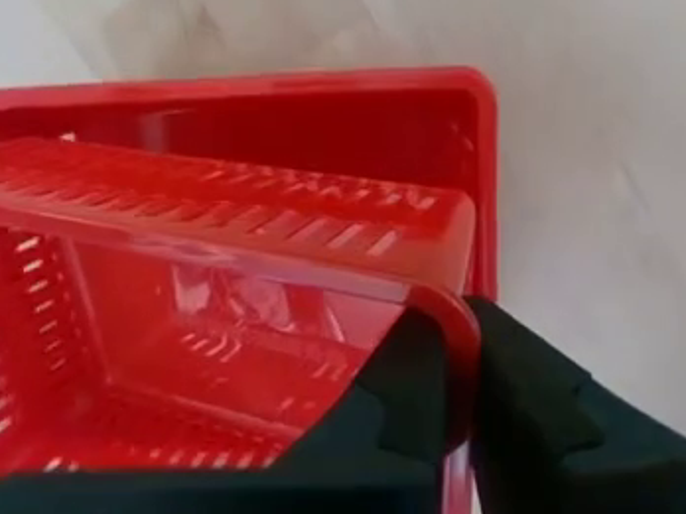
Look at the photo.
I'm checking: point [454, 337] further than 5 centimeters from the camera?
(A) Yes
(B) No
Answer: A
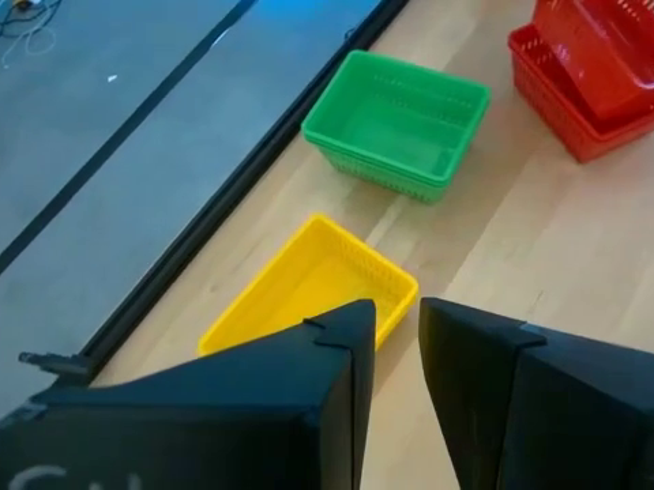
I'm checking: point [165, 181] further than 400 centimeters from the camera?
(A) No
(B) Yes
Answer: A
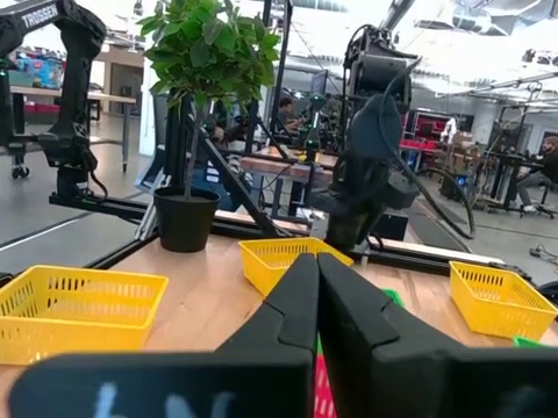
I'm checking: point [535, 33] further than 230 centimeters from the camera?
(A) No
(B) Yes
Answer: B
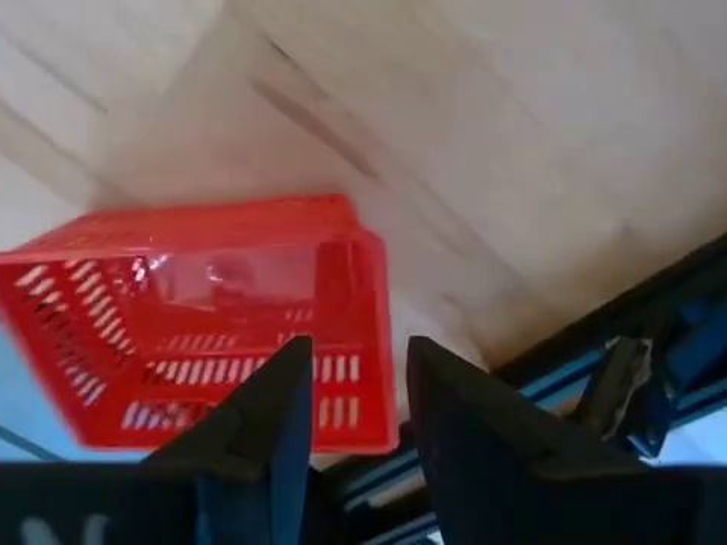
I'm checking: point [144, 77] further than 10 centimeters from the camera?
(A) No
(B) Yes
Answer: B
